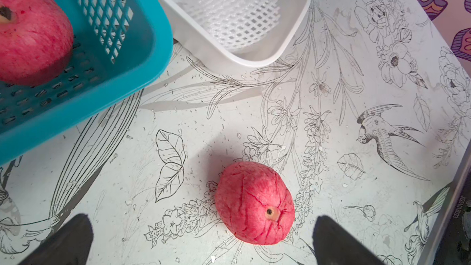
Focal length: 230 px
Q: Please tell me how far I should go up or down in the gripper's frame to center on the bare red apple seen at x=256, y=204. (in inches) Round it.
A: 3 down
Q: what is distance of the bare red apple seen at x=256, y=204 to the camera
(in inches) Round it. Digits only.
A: 8
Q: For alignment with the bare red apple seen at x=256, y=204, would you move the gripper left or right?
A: right
